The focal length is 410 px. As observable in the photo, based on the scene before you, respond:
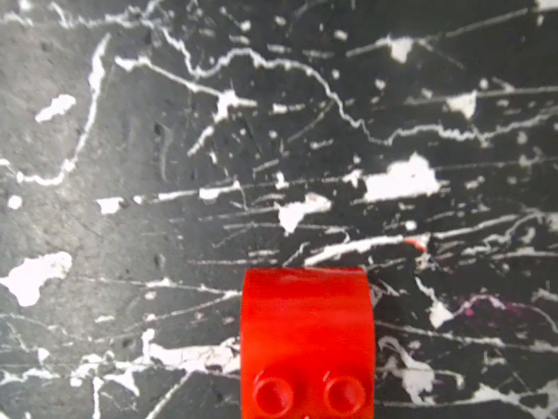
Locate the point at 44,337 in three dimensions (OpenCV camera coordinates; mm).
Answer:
(-64, 33, 114)

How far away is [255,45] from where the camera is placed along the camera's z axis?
11.1cm

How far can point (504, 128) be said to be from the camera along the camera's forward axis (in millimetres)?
109

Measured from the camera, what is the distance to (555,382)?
0.11 metres

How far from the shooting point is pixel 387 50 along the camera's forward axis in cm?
11.0

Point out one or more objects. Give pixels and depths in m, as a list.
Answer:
- red curved brick [306,337]: 0.090 m

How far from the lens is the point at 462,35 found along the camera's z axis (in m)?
0.11

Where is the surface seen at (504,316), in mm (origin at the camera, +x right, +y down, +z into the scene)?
(64, 28, 110)

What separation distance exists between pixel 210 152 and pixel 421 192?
0.187 feet

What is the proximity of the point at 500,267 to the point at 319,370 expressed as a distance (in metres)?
0.06

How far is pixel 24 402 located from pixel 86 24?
0.313ft

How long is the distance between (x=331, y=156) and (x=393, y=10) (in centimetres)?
3.8

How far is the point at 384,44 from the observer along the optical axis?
4.32 inches

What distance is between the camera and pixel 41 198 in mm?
113

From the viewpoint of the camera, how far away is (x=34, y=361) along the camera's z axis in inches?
4.50
